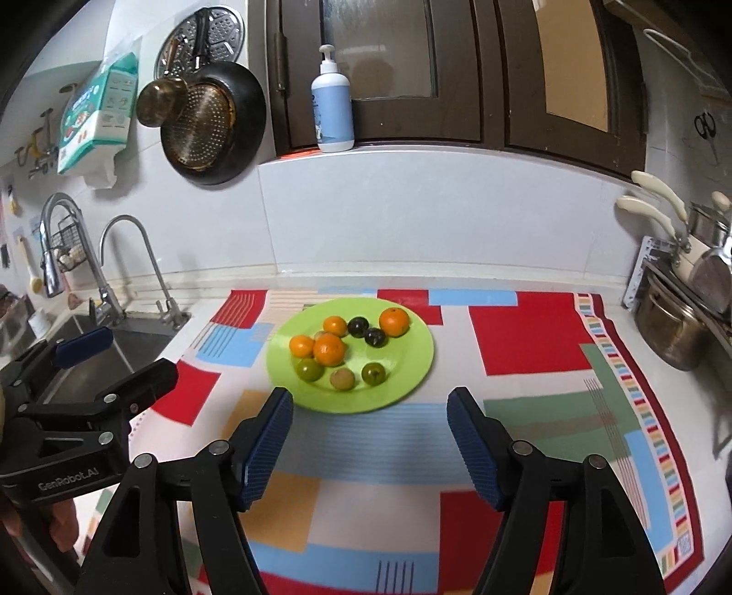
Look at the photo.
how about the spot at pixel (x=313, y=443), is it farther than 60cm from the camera nope
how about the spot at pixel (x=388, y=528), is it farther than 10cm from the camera yep
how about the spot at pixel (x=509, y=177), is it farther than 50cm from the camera nope
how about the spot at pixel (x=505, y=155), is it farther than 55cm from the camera nope
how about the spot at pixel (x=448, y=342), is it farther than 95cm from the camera nope
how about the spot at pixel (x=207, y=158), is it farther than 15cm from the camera yep
